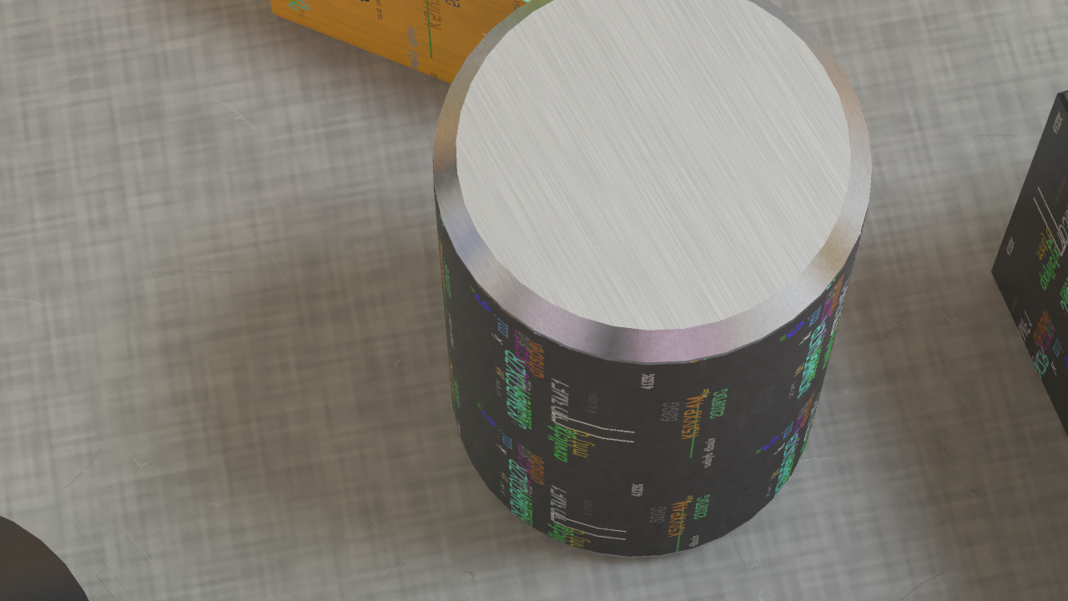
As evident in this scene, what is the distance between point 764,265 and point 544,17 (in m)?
0.059

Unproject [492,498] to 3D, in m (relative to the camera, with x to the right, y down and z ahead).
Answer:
(-0.008, 0.040, 0.538)

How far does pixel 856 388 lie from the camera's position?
547 millimetres

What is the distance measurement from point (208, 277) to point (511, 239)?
0.442 ft

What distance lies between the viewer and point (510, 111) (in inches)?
17.67

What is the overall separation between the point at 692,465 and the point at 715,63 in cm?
7.6

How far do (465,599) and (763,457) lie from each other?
7.1 cm

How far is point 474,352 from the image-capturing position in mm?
474

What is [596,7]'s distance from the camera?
1.499 ft

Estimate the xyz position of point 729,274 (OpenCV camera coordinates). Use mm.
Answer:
(32, -4, 437)

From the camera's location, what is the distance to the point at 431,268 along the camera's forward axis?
0.558 m

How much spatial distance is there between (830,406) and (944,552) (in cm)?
3.8

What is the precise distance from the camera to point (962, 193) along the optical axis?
0.565 metres

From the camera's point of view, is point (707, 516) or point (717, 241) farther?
point (707, 516)

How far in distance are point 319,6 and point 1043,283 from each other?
0.536 feet

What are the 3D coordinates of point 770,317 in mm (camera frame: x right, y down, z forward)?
(39, 3, 436)

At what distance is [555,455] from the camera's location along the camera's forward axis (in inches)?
19.12

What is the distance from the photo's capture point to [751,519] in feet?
1.757

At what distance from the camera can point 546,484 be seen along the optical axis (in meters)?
0.502

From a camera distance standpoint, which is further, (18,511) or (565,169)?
(18,511)
